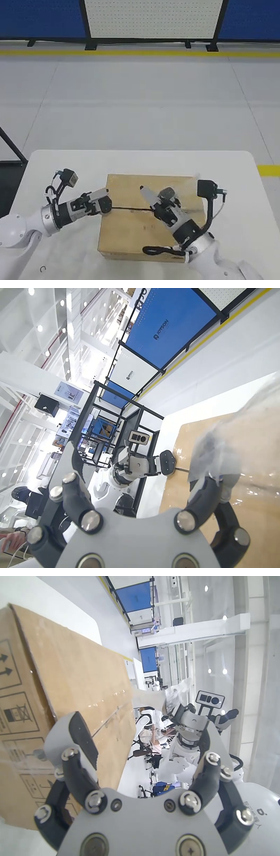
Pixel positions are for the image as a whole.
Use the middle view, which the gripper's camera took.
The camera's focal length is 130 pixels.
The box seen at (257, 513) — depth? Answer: Roughly 13.9 cm from the viewpoint.
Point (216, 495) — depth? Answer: Roughly 6.5 cm from the viewpoint.
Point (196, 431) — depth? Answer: Roughly 28.4 cm from the viewpoint.
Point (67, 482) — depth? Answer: Roughly 7.6 cm from the viewpoint.
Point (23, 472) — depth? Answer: Roughly 432.2 cm from the viewpoint.
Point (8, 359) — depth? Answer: Roughly 280.2 cm from the viewpoint.
